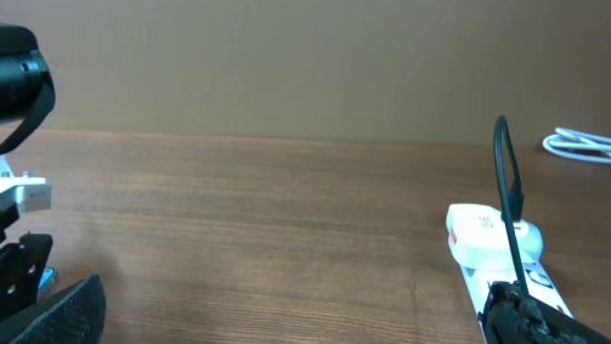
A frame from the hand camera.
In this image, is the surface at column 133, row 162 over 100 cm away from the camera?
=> No
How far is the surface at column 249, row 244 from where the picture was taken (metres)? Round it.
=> 0.40 m
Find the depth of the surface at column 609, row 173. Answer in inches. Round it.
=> 21 in
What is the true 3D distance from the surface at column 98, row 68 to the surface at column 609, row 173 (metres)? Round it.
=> 0.77 m
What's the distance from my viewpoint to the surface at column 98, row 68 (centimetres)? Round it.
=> 61 cm
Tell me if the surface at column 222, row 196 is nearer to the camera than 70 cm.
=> Yes
